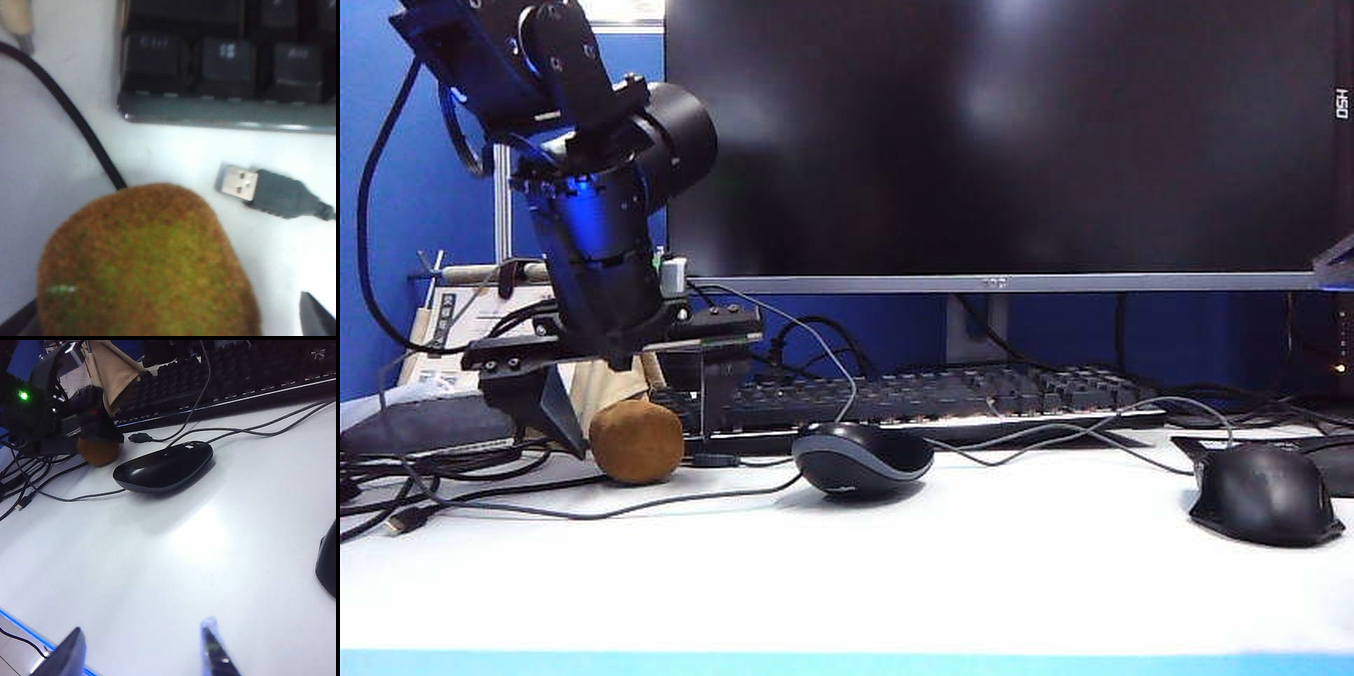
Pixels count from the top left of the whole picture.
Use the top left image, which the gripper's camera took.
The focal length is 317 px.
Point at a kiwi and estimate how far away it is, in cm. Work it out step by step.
Pixel: (146, 262)
Endpoints: (40, 259), (237, 259)
Size in the image = 237 - 40 = 197 px
Actual size ~ 5.1 cm
Depth = focal length * actual size / size in the image = 317 * 5.1 / 197 = 8.2 cm
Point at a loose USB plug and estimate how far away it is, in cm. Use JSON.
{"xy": [258, 190], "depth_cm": 12.3}
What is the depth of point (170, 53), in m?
0.100
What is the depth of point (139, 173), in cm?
12.5
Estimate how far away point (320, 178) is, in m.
0.133
